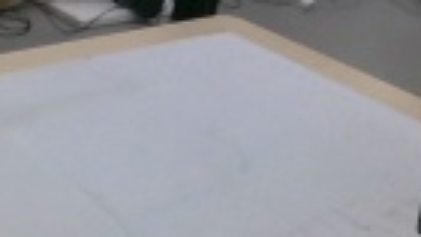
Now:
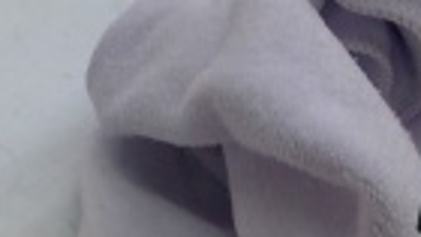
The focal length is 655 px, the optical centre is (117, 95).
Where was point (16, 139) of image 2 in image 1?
[148, 229]
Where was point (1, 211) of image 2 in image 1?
out of view
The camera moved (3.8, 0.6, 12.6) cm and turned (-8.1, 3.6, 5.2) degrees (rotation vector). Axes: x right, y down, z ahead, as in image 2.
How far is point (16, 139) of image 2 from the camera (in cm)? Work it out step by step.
Same point in image 1: (148, 229)
Lens distortion: small
Without the rotation = (148, 229) rotated by (8.1, -3.6, -5.2) degrees = (114, 133)
Shift in x = 114 − 16 = 98 px
Pixels from centre = 114 − 117 = -3 px
Depth = (focal length × move right − pixels from centre × move ahead) ÷ shift = (655 × 3.8 − (-3) × 12.6) ÷ 98 = (2489 − (-37.8)) ÷ 98 = 2526.8 ÷ 98 = 25.8 cm
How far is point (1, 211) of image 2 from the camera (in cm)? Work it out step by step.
Same point in image 1: out of view, so can't triangulate
Depth ≈ 22.9 cm
